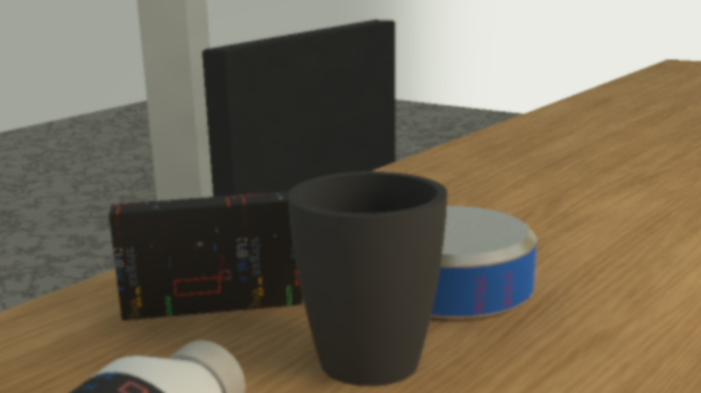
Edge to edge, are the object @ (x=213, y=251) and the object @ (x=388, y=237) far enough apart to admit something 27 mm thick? yes
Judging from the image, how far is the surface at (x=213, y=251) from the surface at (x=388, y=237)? 126 mm
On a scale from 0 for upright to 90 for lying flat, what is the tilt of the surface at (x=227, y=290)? 0 degrees
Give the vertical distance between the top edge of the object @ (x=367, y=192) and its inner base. 73 mm
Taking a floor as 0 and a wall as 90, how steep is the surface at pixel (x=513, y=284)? 90 degrees
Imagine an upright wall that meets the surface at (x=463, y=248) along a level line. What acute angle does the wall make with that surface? 88 degrees
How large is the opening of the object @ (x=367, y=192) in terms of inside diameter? 57 mm
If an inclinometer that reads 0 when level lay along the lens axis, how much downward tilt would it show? 17 degrees
